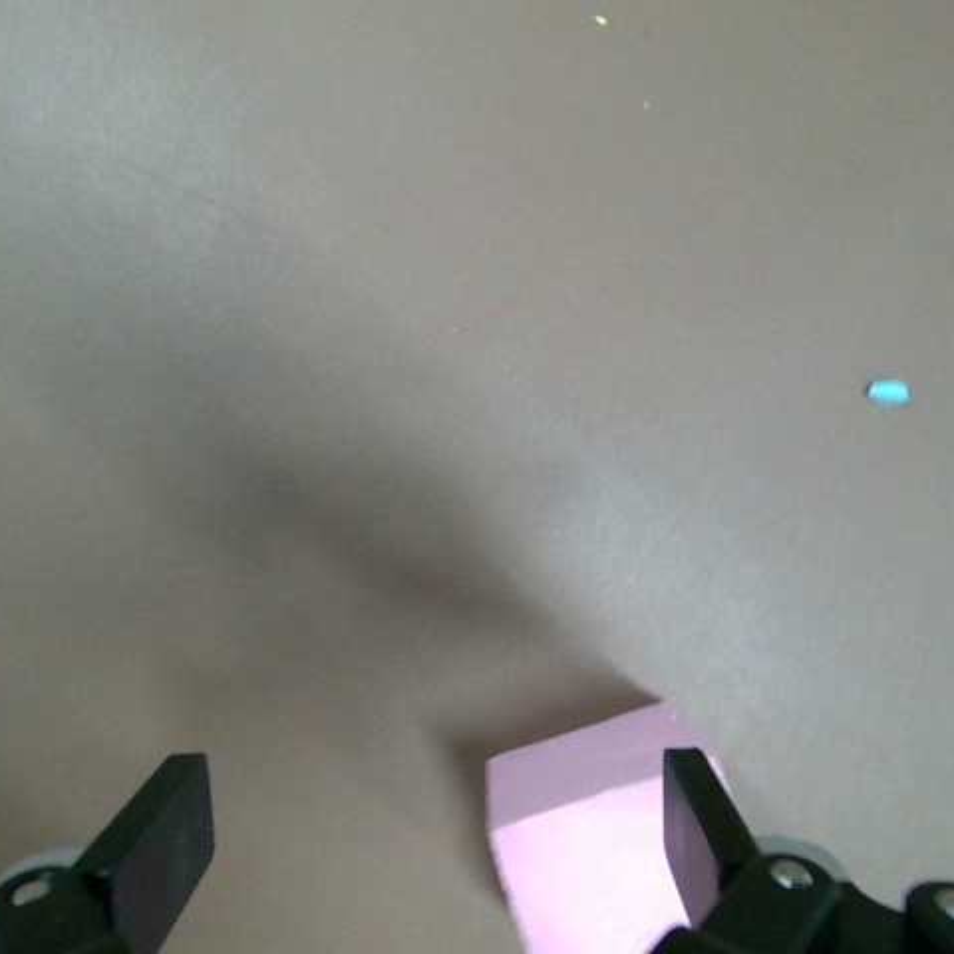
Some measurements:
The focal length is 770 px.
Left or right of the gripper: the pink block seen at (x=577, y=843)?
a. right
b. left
a. right
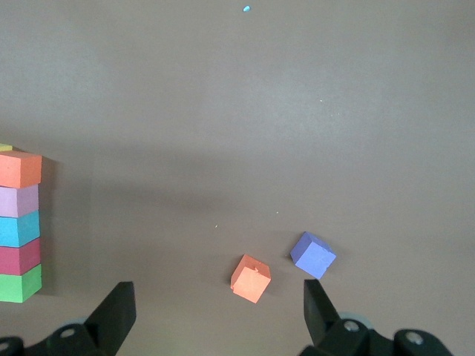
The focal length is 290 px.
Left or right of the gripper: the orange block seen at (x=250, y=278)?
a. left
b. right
b. right
